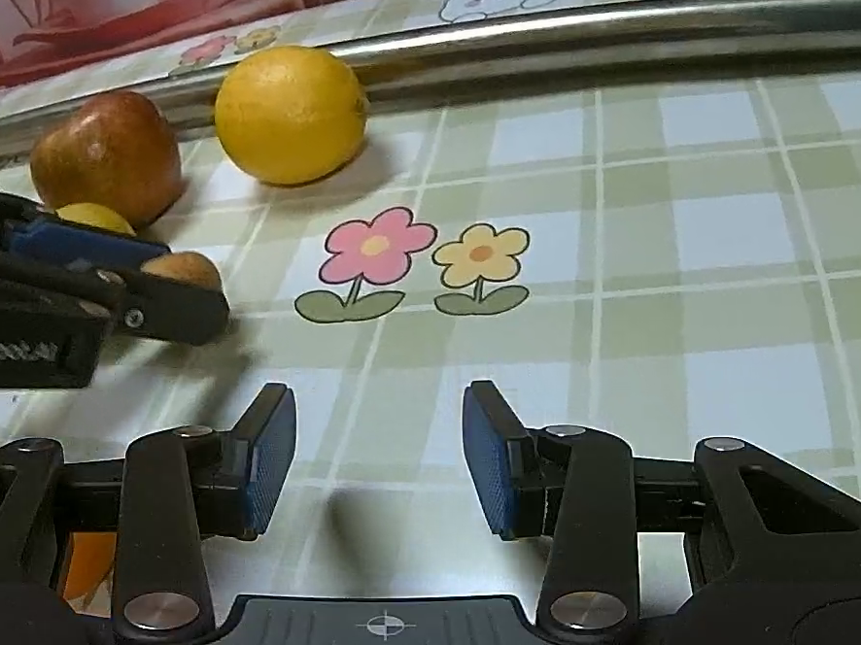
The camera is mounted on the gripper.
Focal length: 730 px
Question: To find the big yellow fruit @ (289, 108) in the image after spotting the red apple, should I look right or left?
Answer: right

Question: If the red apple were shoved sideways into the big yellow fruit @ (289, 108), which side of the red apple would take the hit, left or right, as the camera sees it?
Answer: right

